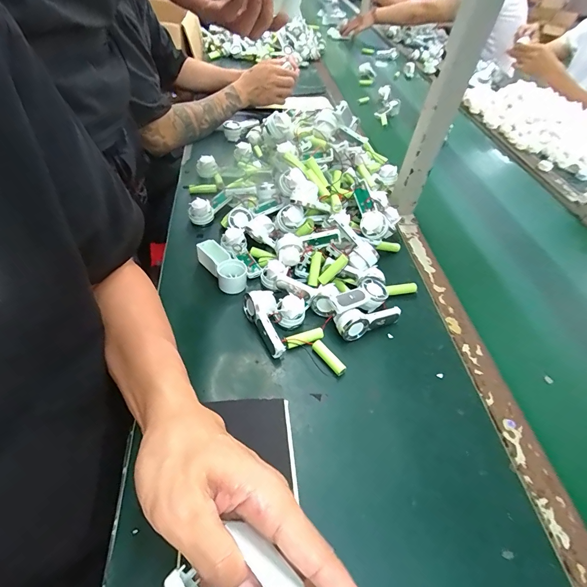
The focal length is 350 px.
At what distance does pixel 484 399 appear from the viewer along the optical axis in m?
0.43

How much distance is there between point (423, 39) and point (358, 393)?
249.0cm

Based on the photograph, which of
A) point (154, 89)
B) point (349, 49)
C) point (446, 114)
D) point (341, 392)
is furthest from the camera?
point (349, 49)

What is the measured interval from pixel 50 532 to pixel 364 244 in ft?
1.51

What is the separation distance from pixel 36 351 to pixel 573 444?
2.435ft

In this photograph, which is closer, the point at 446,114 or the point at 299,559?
the point at 299,559

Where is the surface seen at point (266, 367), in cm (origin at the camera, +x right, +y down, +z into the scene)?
(-3.3, 9.0, 42.9)

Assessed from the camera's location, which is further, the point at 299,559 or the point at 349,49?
the point at 349,49

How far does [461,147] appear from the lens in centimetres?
109.0

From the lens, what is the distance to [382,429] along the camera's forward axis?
393 millimetres

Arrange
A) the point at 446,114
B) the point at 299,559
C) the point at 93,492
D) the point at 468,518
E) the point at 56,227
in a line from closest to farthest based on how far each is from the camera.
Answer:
the point at 299,559
the point at 56,227
the point at 93,492
the point at 468,518
the point at 446,114

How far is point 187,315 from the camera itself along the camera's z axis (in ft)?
1.56

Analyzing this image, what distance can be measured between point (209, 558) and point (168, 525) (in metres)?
0.03

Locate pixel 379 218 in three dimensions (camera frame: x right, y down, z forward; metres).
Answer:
(0.132, -0.116, 0.537)

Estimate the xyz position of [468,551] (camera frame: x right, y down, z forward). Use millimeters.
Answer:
(159, 235, 318)

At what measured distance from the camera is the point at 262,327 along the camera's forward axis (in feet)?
1.45

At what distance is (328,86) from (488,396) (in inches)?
48.22

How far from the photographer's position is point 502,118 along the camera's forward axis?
45.86 inches

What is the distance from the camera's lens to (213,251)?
1.690ft

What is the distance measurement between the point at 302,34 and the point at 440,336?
1617mm

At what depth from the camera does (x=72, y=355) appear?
28.5cm

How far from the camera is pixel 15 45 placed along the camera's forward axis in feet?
0.71

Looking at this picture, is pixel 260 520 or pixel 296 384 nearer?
pixel 260 520
